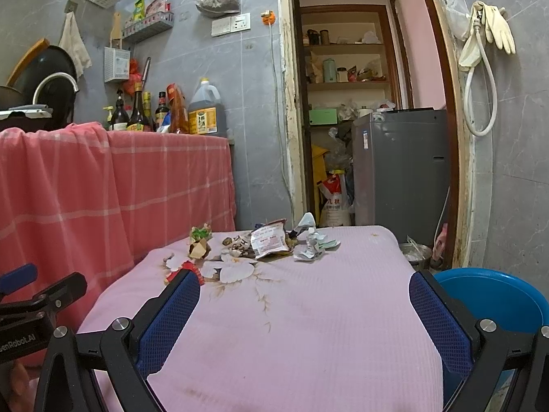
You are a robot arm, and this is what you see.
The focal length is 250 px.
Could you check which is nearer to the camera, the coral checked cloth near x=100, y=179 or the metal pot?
The coral checked cloth
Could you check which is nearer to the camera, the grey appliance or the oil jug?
The oil jug
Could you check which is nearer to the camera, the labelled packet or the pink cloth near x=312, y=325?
The pink cloth
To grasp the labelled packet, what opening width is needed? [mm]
56 millimeters
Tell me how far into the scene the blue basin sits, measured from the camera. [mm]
377 millimeters
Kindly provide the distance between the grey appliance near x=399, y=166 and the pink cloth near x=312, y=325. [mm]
1181 millimeters
